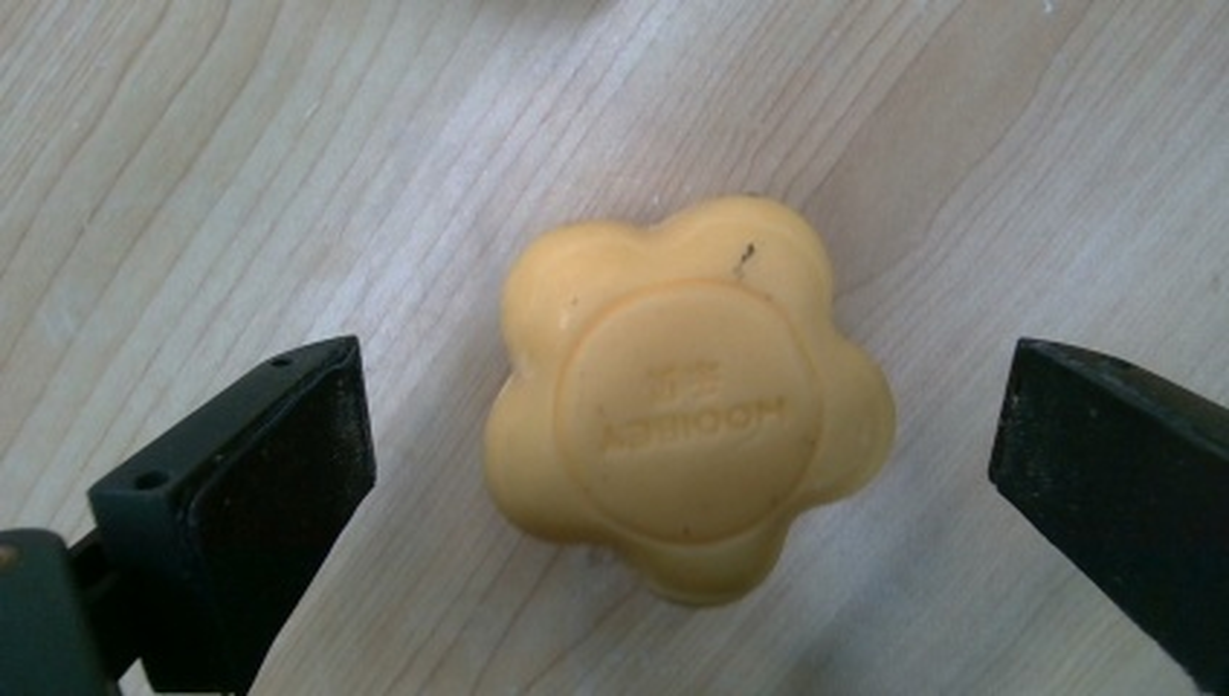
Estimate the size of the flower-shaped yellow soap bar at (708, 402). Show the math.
Physical size ≈ 6.2 cm
Opposite edges: (487, 442), (880, 372)
Apparent size = √((880 − 487)² + (442 − 372)²) = 399 px
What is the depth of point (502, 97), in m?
0.12
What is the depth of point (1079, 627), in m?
0.13
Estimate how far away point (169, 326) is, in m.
0.12
